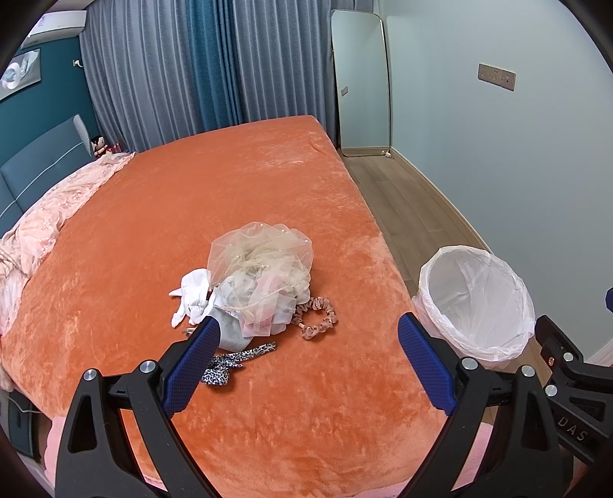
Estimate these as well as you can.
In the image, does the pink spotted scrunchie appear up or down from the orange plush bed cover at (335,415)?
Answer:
up
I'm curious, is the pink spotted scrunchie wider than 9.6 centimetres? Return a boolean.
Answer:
false
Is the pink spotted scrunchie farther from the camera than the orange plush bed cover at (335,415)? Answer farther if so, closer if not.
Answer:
farther
